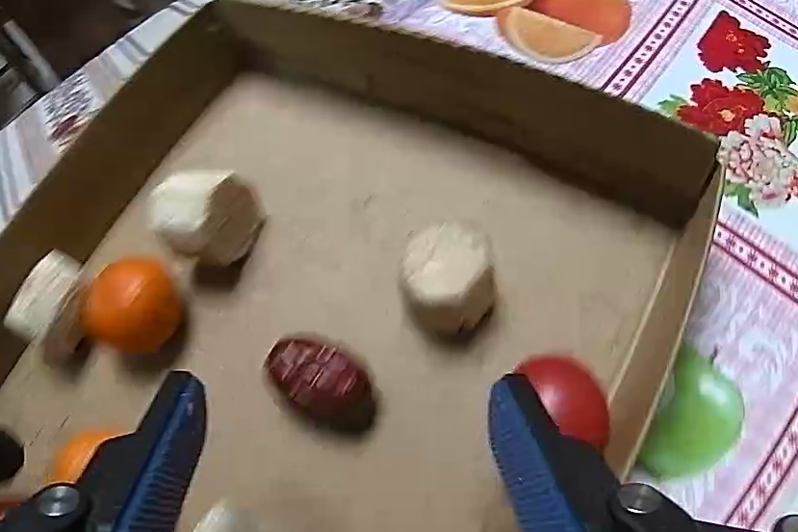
- In three-dimensional space, how far apart are the green fruit at pixel (700, 417) and the wrinkled red date at pixel (320, 378)? Answer in millimetres. Just the number.
= 112
- The wrinkled red date at pixel (320, 378) is how far from the camera? Answer in millimetres. Just the number.
= 159
- Guess how far the shallow cardboard tray at pixel (368, 135) is from the lens. Answer in millimetres. Just the number.
= 220
